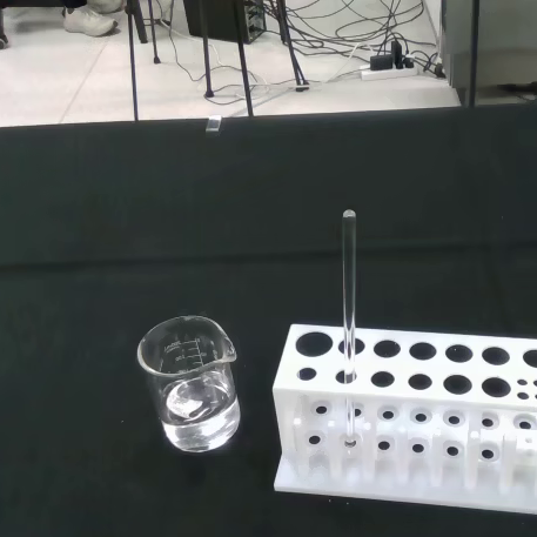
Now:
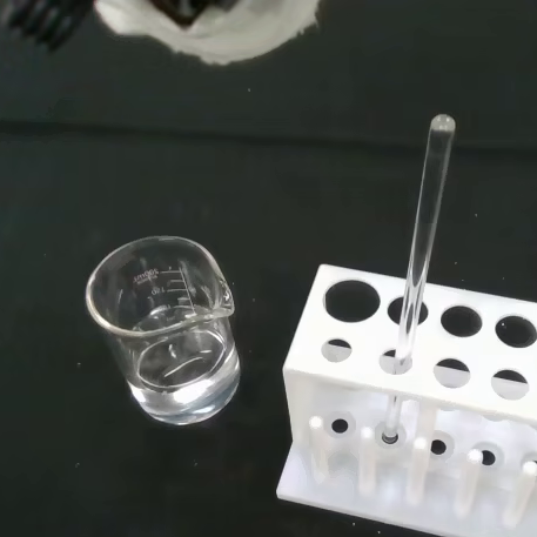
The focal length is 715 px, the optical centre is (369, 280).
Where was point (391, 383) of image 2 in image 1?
[343, 389]
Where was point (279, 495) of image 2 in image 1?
[275, 487]
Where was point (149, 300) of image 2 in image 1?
[174, 363]
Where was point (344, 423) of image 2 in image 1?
[318, 438]
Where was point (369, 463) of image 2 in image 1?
[336, 454]
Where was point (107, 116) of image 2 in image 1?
[122, 252]
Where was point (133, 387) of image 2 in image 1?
[166, 425]
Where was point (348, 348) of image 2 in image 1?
[314, 372]
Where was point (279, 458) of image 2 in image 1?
[273, 464]
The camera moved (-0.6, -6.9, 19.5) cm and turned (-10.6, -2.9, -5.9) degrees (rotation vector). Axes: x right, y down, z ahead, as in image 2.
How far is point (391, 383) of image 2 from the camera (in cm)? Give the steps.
Match in image 1: (343, 389)
Lens distortion: small
Without the rotation = (343, 389) rotated by (10.6, 2.9, 5.9) degrees = (375, 255)
Shift in y = 255 - 383 = -128 px
Pixels from centre = 255 - 280 = -25 px
Depth = (focal length · move down - pixels from centre · move ahead) / shift = (715 · (-6.9) - (-25) · 19.5) / (-128) = (-4933.5 - (-487.5)) / (-128) = -4446 / (-128) = 34.7 cm
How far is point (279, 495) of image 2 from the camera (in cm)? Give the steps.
Match in image 1: (275, 487)
Lens distortion: small
Without the rotation = (275, 487) rotated by (10.6, 2.9, 5.9) degrees = (301, 340)
Shift in y = 340 - 495 = -155 px
Pixels from centre = 340 - 280 = 60 px
Depth = (focal length · move down - pixels from centre · move ahead) / shift = (715 · (-6.9) - 60 · 19.5) / (-155) = (-4933.5 - 1170) / (-155) = -6103.5 / (-155) = 39.4 cm
